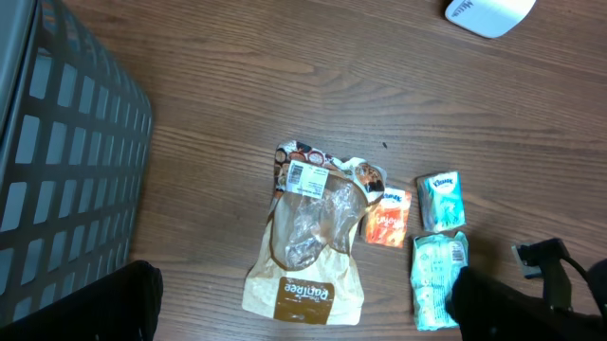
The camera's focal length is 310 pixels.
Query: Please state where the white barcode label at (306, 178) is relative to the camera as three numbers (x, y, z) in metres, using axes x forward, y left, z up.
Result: 0.378, -0.002, -0.008
